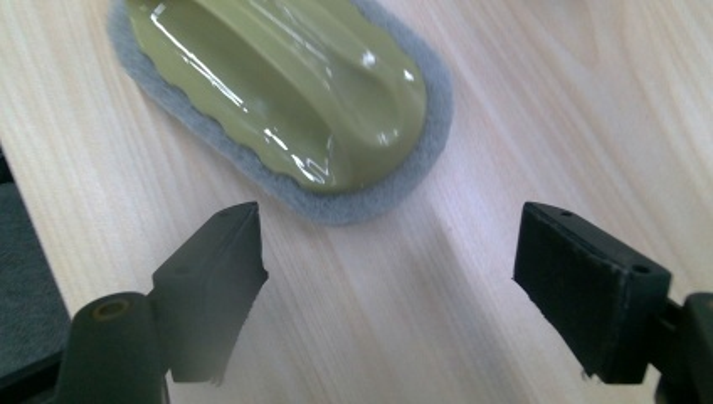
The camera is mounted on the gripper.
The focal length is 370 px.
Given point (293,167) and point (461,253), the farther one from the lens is point (461,253).
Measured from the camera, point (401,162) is 134 millimeters away.
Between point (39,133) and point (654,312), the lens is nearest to point (654,312).
